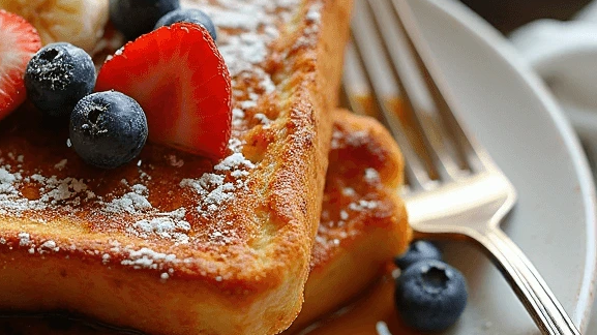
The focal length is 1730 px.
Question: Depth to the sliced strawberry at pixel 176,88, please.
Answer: Approximately 13.1 inches.

